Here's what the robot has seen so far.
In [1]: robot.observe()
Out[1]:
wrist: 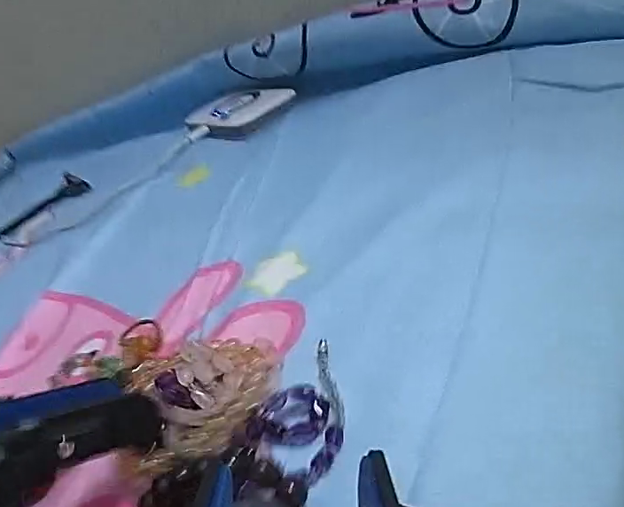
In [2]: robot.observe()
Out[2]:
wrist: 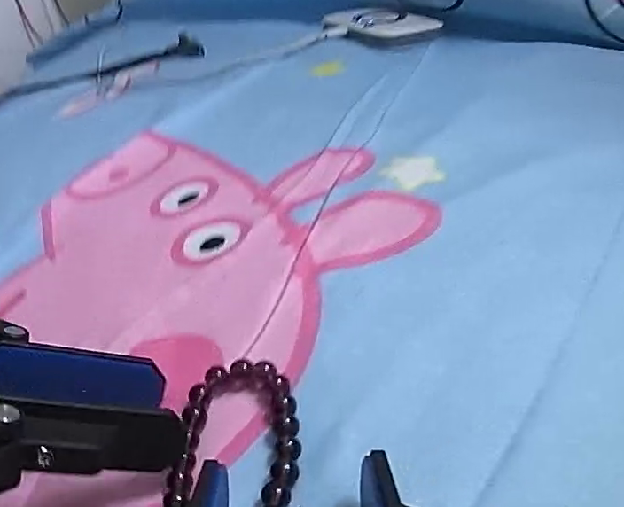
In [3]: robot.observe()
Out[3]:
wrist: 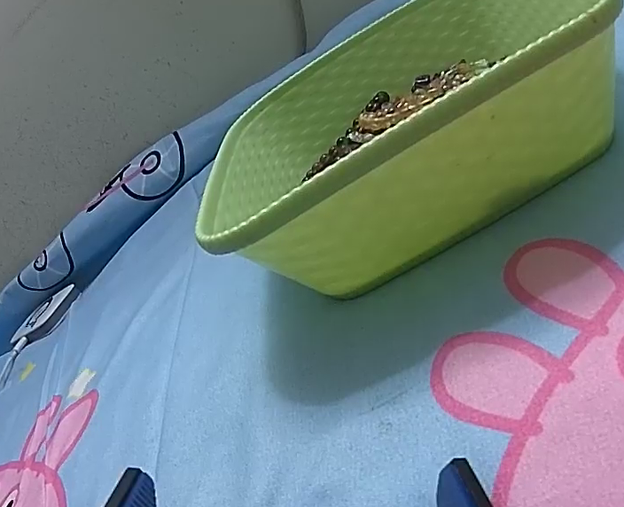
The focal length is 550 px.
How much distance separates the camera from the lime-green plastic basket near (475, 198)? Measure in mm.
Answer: 172 millimeters
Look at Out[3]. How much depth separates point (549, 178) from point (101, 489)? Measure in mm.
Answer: 38 millimeters
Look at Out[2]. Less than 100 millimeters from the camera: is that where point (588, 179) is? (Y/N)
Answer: N
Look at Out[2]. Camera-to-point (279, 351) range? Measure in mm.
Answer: 171 millimeters
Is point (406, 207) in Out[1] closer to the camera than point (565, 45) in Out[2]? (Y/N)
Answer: Y
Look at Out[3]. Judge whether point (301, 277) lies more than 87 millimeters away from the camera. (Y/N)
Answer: Y
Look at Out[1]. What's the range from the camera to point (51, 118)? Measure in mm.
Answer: 567 millimeters
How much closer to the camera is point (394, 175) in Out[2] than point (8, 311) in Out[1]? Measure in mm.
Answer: 104 millimeters
